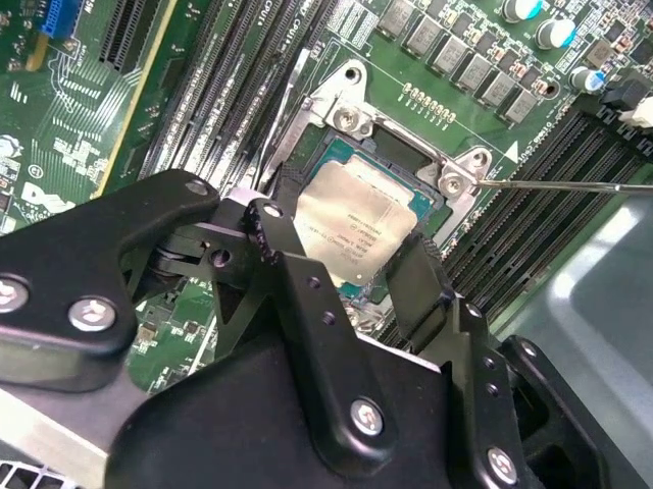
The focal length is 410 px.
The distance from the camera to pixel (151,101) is 12 centimeters.
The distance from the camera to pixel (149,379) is 20 centimeters.
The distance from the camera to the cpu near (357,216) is 15 centimeters.
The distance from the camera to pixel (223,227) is 11 centimeters.
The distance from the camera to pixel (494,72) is 13 centimeters.
